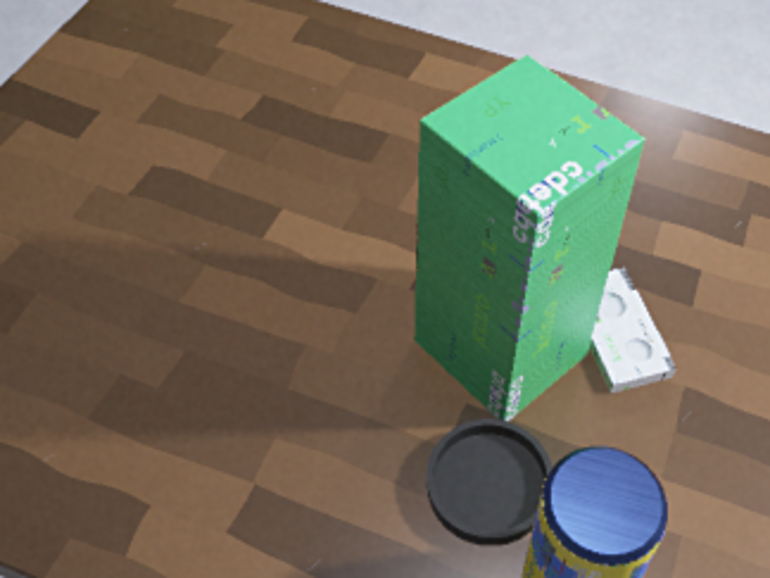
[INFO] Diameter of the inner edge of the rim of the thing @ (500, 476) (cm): 7.3cm
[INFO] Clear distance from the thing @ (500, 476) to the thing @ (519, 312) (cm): 0.5cm
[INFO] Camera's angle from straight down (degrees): 36°
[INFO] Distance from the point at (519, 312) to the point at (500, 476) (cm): 13.4cm
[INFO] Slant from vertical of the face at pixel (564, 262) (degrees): 0°
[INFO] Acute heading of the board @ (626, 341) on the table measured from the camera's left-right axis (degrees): 75°
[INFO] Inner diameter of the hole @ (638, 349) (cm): 2.0cm
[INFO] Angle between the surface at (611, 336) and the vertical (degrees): 89°
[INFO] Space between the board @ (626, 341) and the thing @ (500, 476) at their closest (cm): 7.2cm
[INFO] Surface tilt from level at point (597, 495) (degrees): 0°
